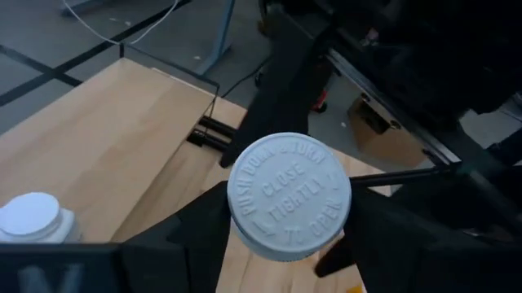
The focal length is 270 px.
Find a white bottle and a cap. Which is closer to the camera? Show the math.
White bottle: pixel (37, 222), depth ≈ 21.4 cm
Cap: pixel (289, 190), depth ≈ 9.3 cm
Depths: 9.3 < 21.4
Closer: cap
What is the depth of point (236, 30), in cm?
303.3
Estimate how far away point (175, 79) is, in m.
0.524
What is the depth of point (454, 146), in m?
0.121
